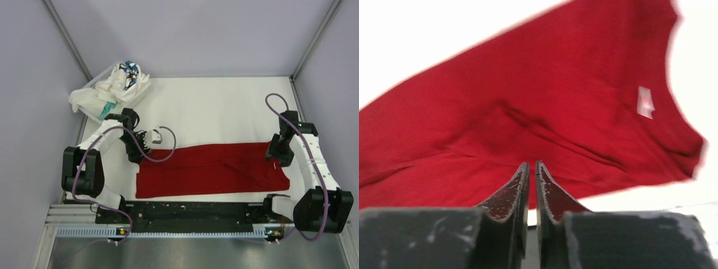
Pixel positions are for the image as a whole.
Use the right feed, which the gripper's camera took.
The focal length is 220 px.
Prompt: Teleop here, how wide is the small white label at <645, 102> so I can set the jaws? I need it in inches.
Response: 0.7 in

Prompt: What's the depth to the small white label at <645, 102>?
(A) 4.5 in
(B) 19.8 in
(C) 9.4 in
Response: (C) 9.4 in

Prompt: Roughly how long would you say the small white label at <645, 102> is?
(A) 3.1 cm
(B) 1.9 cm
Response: (A) 3.1 cm

